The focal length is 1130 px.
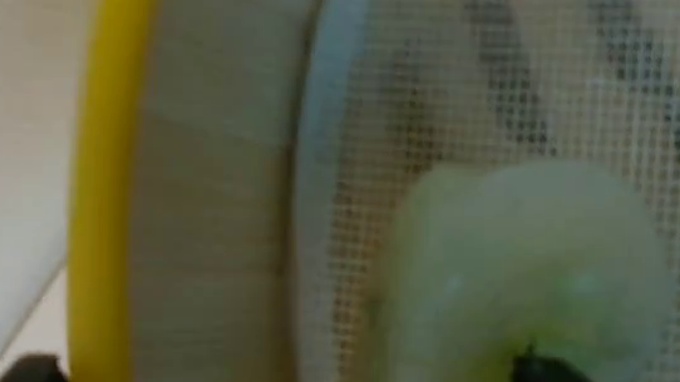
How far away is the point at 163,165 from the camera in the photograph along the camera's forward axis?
119 millimetres

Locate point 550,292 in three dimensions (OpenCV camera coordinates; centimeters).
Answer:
(2.2, 1.0, 11.9)

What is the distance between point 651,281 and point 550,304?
0.034ft

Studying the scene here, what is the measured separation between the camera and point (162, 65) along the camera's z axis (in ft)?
0.39

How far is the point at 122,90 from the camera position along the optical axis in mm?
113

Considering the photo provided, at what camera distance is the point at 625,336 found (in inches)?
4.69

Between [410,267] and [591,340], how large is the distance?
20mm

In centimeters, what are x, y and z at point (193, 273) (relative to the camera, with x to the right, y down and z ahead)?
(-1.6, 0.9, 12.1)

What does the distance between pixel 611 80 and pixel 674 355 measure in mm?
29

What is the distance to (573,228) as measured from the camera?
0.12 meters

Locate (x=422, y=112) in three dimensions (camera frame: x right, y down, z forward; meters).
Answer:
(0.009, -0.009, 0.128)

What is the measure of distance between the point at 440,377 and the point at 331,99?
35mm

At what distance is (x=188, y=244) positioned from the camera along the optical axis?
4.78 inches

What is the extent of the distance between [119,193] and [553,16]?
0.165 ft

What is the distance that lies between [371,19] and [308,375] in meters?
0.04

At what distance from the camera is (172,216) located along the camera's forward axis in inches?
4.71

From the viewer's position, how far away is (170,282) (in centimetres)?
11.9

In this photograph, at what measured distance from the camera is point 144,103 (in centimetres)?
11.6
